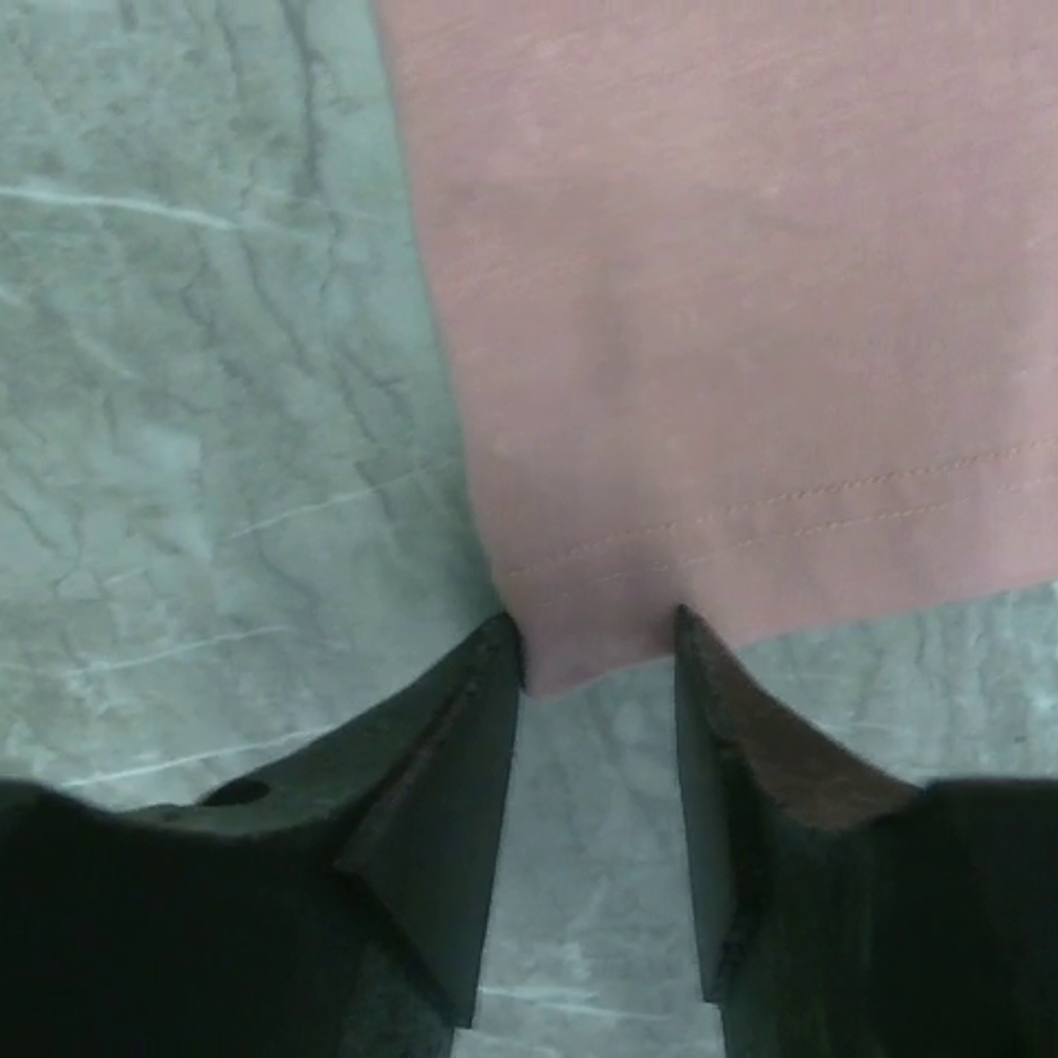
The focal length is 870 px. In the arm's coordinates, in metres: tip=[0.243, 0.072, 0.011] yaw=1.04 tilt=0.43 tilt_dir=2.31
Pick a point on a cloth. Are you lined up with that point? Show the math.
Cloth: at (854, 309)
Spot straight below the gripper: (590, 621)
Error right in the picture ≈ 0.041 m
Error up in the picture ≈ 0.053 m
Picture right, in the arm's axes = (cos(yaw), sin(yaw)) = (cos(1.04), sin(1.04)) = (0.506, 0.862)
Picture up, in the arm's axes = (-sin(yaw), cos(yaw)) = (-0.862, 0.506)
Move = error right * picture right + error up * picture up = 0.041 * (0.506, 0.862) + 0.053 * (-0.862, 0.506) = (-0.025, 0.062) m
New position = tip + move = (0.243, 0.072) + (-0.025, 0.062) = (0.218, 0.134) m
Distance to move = sqrt((-0.025)^2 + 0.062^2) = 0.067 m
Lined up (within 0.02 m)? 0.067 >= 0.02, so no
